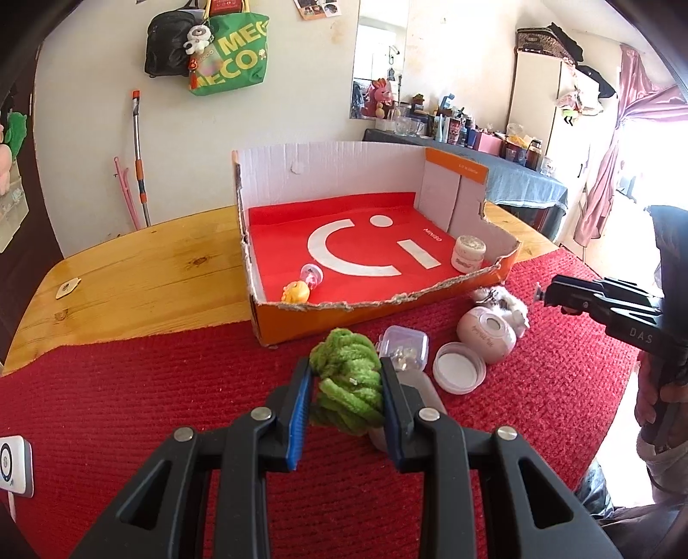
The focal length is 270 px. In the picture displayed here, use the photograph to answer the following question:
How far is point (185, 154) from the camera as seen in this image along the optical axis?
0.932m

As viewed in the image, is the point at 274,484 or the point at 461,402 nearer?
the point at 274,484

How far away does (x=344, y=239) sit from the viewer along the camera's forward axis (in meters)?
0.313

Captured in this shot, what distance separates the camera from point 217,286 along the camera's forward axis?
0.819ft

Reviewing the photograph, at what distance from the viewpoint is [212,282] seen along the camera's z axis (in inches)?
9.95

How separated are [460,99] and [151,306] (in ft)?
5.599

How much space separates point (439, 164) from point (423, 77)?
1277 millimetres

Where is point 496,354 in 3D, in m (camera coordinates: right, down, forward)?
(0.116, 0.047, 0.174)

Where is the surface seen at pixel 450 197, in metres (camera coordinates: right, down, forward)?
(0.148, -0.134, 0.330)

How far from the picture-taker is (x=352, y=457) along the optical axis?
0.435ft

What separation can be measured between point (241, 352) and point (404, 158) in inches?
12.76

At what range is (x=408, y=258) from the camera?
291 mm

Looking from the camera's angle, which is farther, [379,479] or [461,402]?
[461,402]

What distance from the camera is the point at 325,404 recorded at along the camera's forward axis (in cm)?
9.6

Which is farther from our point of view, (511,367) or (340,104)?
(340,104)

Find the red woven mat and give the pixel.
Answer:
(129, 409)

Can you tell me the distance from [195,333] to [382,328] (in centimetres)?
15.5

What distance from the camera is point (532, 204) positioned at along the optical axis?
0.992 meters
